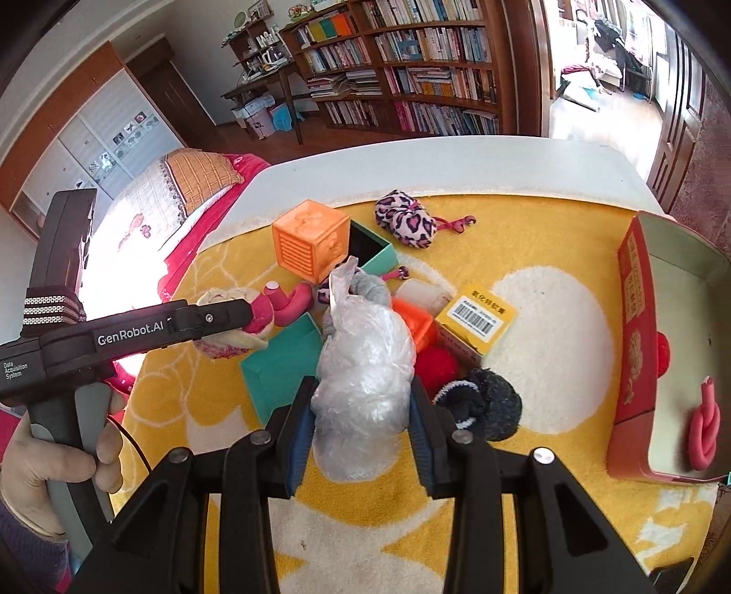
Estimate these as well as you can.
Find the depth of the spot at <449, 202>. 31.2 centimetres.
dist the spot at <474, 262> to the spot at <384, 273>? 9.2 centimetres.
What's the distance from my viewpoint to the spot at <171, 322>? 11.4 centimetres.
